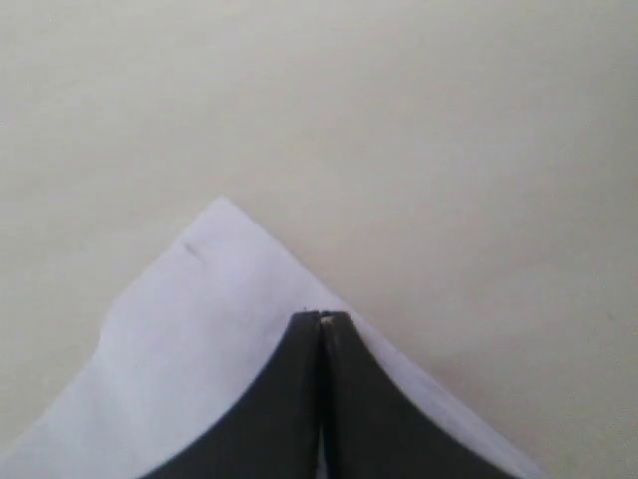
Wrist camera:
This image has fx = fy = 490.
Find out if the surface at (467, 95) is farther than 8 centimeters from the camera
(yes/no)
yes

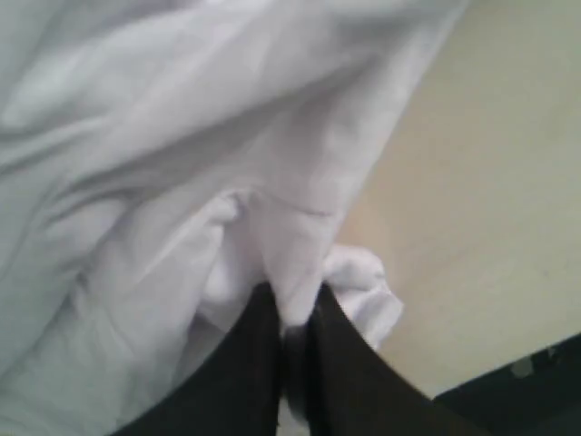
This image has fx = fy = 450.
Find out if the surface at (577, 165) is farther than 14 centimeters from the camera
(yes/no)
no

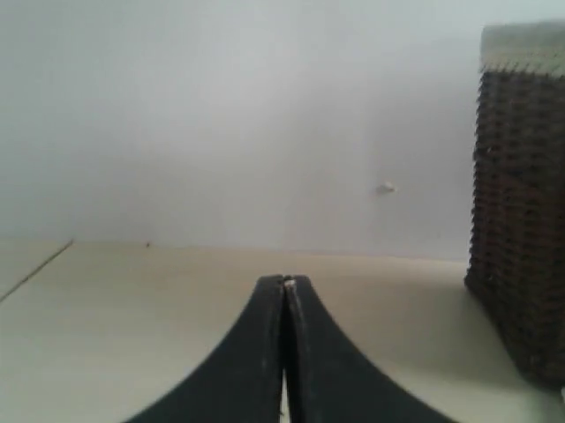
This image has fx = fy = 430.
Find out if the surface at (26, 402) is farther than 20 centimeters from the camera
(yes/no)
yes

